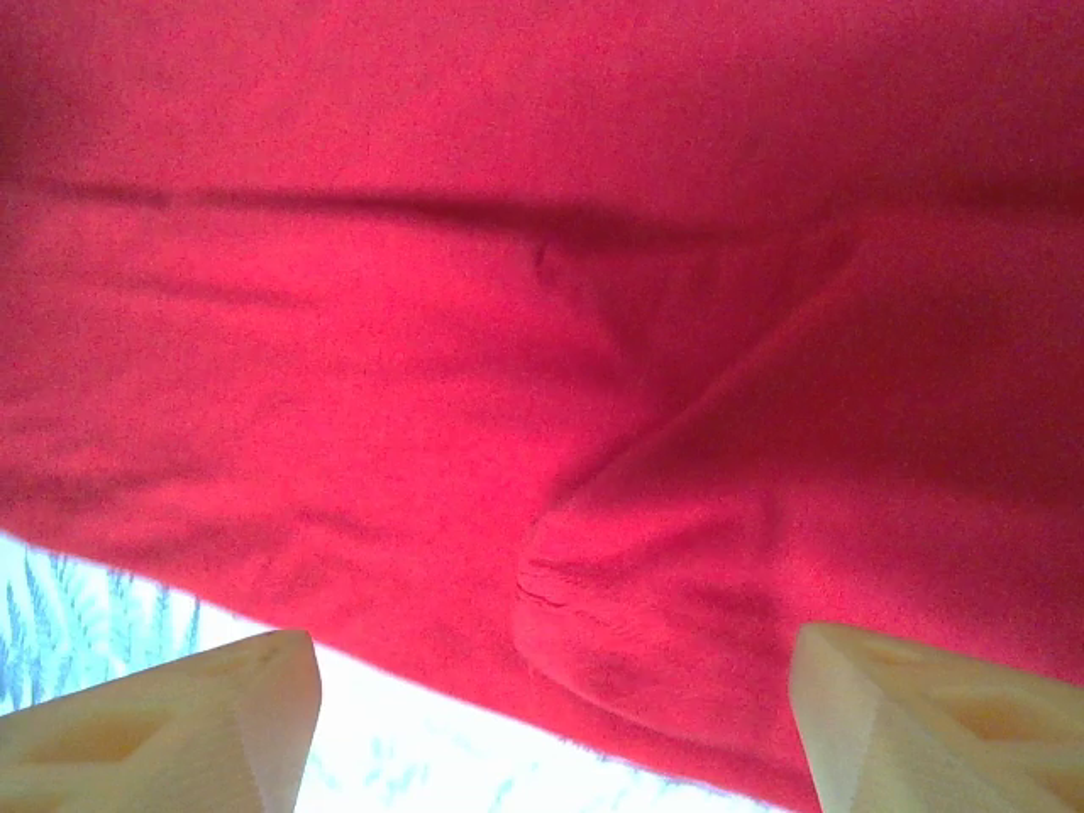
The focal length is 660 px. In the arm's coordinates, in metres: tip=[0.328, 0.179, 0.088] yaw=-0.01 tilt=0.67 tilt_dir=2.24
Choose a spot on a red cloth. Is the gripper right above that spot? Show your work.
Red cloth: at (717, 373)
Spot straight below the gripper: (684, 571)
Error right in the image ≈ 0.010 m
Error up in the image ≈ 0.047 m
Image right, in the arm's axes = (cos(yaw), sin(yaw)) = (cos(-0.01), sin(-0.01)) = (1.000, -0.010)
Image up, in the arm's axes = (-sin(yaw), cos(yaw)) = (0.010, 1.000)
Move = error right · image right + error up · image up = 0.010 · (1.000, -0.010) + 0.047 · (0.010, 1.000) = (0.010, 0.047) m
Target = tip + move = (0.328, 0.179) + (0.010, 0.047) = (0.338, 0.226) m
Length of the move = √(0.010² + 0.047²) = 0.048 m
Lined up (within 0.02 m)? 0.048 ≥ 0.02, so no
